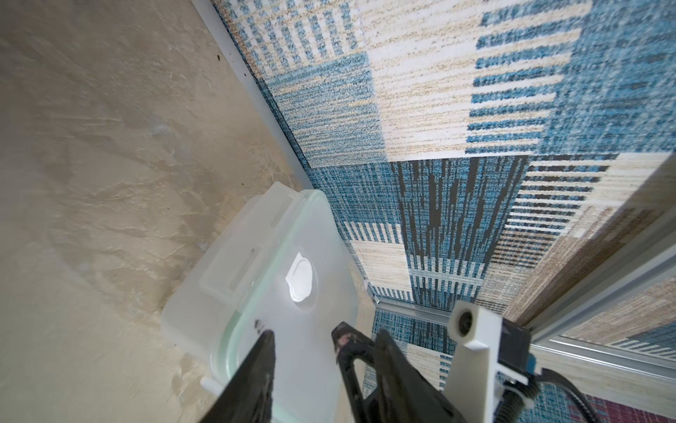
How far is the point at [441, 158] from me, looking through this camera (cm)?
27.3 centimeters
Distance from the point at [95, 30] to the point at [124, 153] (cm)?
6.1 centimeters
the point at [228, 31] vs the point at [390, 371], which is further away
the point at [228, 31]
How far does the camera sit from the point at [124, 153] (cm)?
13.8 centimeters
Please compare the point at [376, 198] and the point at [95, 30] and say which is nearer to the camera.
the point at [95, 30]
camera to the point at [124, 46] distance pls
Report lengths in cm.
13.7 centimeters
